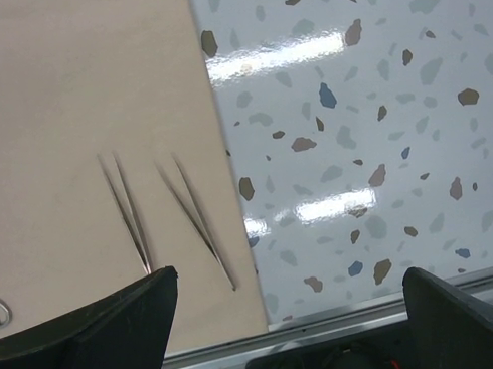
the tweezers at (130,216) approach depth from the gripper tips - 143 mm.
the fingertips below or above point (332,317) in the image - Above.
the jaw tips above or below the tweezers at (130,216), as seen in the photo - Below.
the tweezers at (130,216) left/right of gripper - Left.
